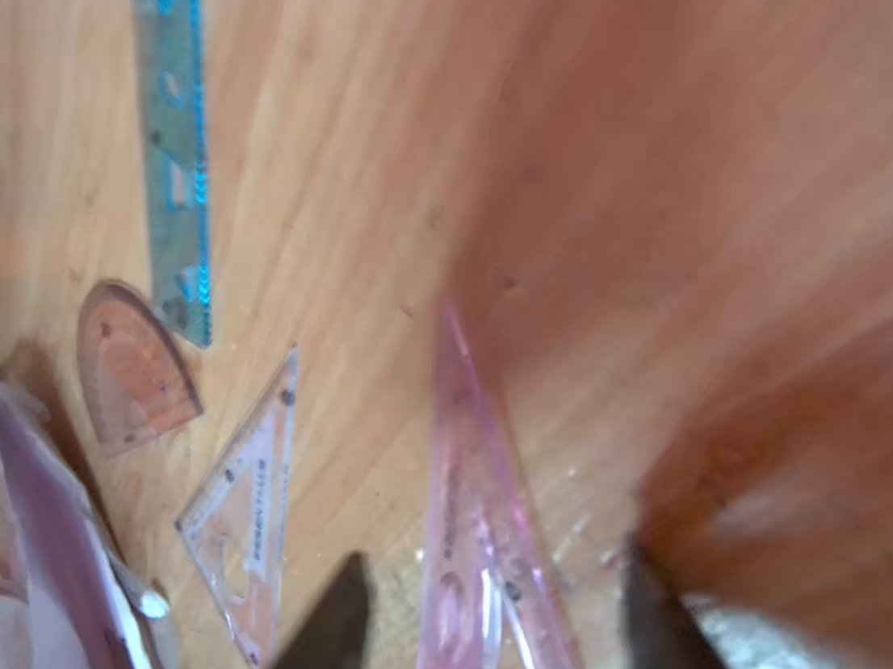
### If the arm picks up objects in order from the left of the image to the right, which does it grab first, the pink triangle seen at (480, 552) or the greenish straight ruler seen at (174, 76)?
The greenish straight ruler.

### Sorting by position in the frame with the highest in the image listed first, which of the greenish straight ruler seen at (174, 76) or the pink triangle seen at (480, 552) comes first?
The greenish straight ruler.

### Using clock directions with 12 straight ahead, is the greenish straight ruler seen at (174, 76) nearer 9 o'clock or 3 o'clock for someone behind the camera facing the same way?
9 o'clock.

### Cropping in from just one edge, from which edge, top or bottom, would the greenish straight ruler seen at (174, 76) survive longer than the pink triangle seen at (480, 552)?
Bottom.

